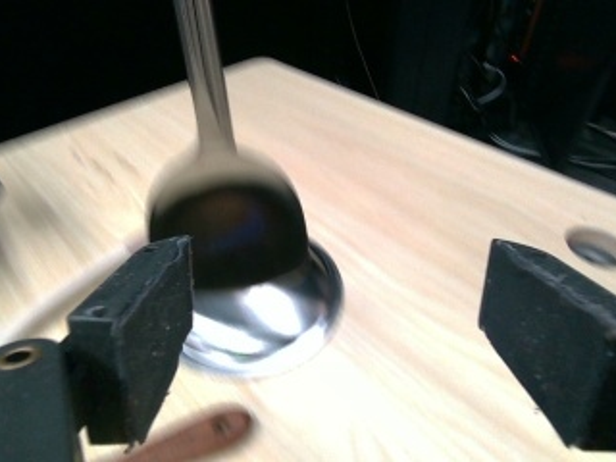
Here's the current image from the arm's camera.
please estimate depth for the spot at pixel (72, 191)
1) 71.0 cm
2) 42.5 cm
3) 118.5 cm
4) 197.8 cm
2
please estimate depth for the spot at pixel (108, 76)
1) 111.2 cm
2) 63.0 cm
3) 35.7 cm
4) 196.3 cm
1
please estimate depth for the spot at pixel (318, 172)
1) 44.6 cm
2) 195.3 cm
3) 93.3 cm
1
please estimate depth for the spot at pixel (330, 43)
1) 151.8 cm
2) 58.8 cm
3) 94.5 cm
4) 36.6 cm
1
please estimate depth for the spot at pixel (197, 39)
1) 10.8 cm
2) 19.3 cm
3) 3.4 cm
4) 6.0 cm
2
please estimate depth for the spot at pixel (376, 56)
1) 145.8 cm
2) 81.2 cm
1
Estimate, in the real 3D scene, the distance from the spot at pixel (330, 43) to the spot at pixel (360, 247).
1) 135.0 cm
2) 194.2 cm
1
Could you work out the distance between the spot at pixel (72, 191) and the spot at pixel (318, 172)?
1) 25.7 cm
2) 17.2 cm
1
